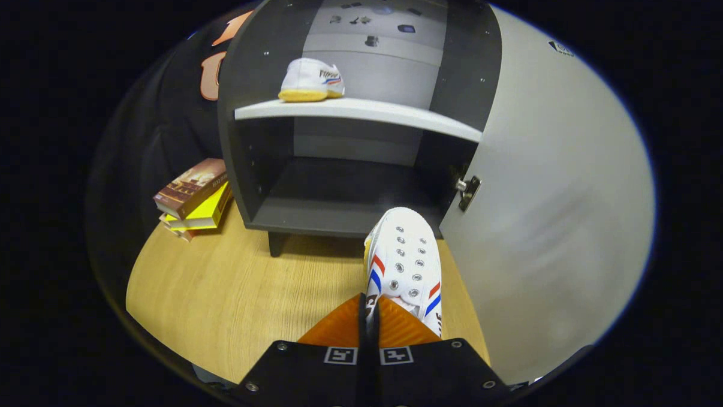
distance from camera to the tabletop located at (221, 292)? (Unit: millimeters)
276mm

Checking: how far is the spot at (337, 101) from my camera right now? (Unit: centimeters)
27.6cm

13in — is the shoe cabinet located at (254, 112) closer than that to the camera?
yep

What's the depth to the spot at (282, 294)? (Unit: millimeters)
309mm

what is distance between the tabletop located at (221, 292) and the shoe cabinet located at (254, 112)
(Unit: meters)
0.367m

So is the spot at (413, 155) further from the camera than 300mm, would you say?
yep

